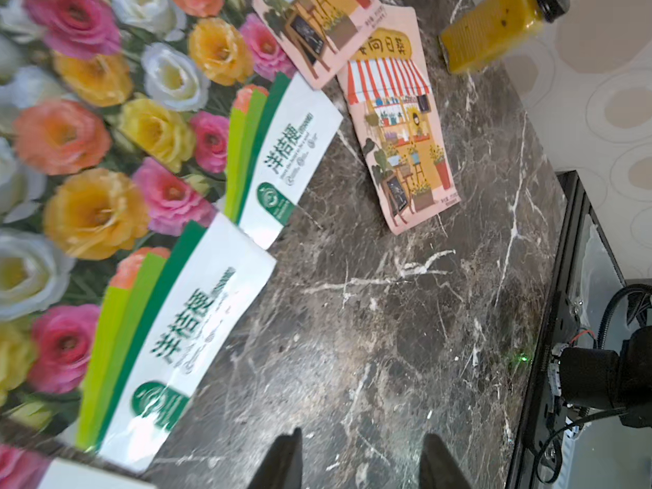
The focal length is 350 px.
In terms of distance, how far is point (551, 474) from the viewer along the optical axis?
37.1cm

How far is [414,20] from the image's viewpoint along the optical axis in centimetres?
32.8

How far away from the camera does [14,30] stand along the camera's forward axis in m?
0.162

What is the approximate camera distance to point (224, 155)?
20.6cm

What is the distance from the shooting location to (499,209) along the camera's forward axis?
38.8cm

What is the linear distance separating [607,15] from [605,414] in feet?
1.422

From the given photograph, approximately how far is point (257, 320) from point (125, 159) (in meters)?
0.101

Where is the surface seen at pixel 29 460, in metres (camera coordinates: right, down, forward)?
(-0.115, 0.079, 0.147)

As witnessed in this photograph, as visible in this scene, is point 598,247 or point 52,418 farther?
point 598,247

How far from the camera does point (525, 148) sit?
446 mm

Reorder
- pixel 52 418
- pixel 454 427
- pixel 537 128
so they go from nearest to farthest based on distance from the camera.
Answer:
pixel 52 418 → pixel 454 427 → pixel 537 128

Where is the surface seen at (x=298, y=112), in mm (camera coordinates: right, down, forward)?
(-18, -83, 242)

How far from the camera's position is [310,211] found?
0.785 ft

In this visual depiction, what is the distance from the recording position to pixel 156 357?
0.573ft

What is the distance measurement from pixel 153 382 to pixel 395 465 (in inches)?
7.14

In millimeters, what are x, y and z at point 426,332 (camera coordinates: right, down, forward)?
(87, 70, 292)

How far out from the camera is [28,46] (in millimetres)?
163

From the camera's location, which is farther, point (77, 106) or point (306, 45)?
point (306, 45)

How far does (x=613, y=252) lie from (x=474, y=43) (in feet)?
1.740

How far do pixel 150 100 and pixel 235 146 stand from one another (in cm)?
4.5

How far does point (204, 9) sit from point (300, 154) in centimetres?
9.2

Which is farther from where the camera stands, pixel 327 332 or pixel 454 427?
pixel 454 427

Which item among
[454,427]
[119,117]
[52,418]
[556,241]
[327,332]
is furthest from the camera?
[556,241]
